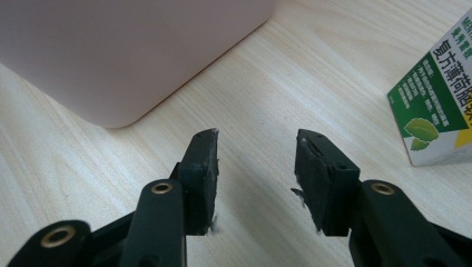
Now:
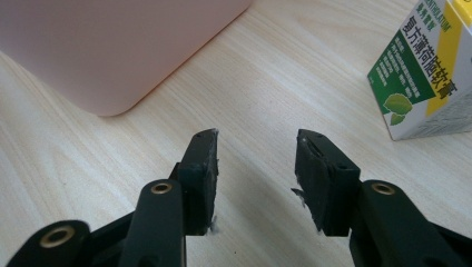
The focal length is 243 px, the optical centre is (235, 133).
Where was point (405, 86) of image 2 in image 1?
[432, 112]
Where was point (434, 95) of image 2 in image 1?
[467, 126]
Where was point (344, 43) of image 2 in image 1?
[363, 59]
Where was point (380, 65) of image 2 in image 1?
[403, 85]
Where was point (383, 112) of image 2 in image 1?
[403, 136]
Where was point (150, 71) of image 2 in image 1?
[161, 81]
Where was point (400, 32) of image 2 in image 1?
[429, 55]
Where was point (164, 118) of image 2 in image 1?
[173, 130]
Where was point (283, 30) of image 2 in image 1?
[300, 41]
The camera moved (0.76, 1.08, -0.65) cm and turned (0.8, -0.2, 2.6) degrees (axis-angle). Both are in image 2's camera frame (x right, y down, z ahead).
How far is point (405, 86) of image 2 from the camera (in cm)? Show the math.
Match in image 1: (432, 112)
Lens distortion: small
With the camera's turn undone = (432, 112) rotated by (-0.8, 0.2, -2.6) degrees = (432, 106)
Disparity in x = 432 - 405 = 27 px
Pixels from centre = 432 - 235 = 197 px
Depth = (focal length * move right - pixels from centre * move ahead) / disparity = (243 * 0.76 - 197 * (-0.65)) / 27 = (184.68 - (-128.05)) / 27 = 312.73 / 27 = 11.6 cm
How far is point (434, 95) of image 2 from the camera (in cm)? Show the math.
Match in image 1: (467, 126)
Lens distortion: small
With the camera's turn undone = (467, 126) rotated by (-0.8, 0.2, -2.6) degrees = (468, 119)
Disparity in x = 468 - 434 = 34 px
Pixels from centre = 468 - 235 = 233 px
Depth = (focal length * move right - pixels from centre * move ahead) / disparity = (243 * 0.76 - 233 * (-0.65)) / 34 = (184.68 - (-151.45)) / 34 = 336.13 / 34 = 9.9 cm
